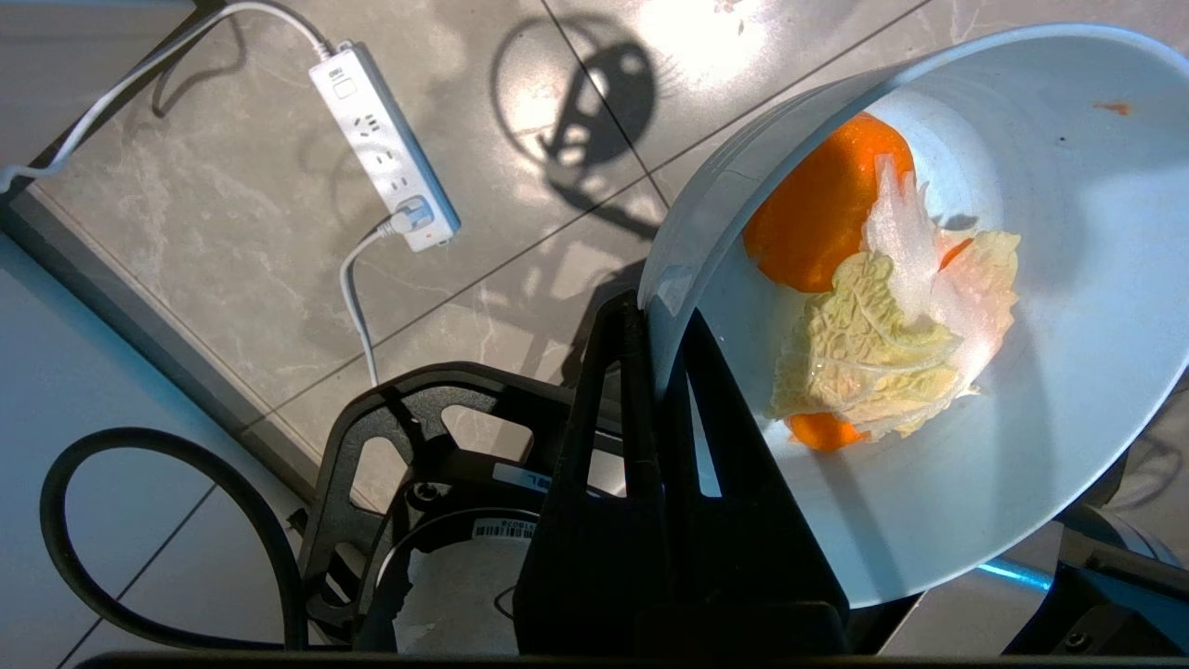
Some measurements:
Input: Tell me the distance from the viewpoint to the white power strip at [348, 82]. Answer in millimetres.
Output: 594 millimetres
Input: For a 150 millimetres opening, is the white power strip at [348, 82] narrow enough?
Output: yes
